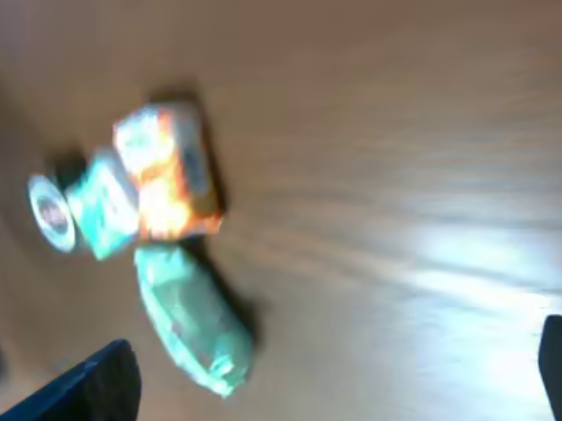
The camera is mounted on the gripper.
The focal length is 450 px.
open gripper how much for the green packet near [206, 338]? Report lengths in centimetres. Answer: 5 centimetres
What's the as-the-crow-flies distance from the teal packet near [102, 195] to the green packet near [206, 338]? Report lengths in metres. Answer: 0.12 metres
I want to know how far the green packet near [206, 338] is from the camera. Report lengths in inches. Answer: 12 inches
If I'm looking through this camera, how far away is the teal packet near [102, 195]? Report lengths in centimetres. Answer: 30 centimetres
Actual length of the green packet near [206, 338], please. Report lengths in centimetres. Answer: 12 centimetres
